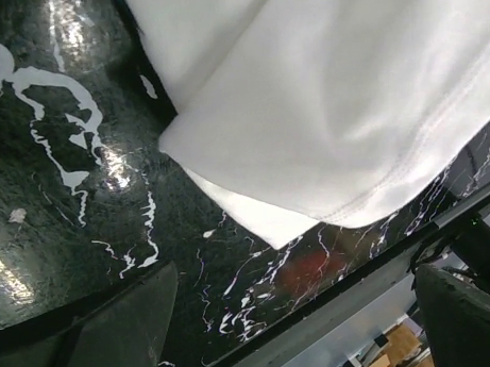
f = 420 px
Side offset from my fingertips to the white cloth at (330, 78)? Report lengths in millimeters. Probably 10 millimetres to the right.
What forward distance along the gripper's axis separates the fingertips from the white cloth at (330, 78)? Report lengths in millimeters. About 30 millimetres, forward only.
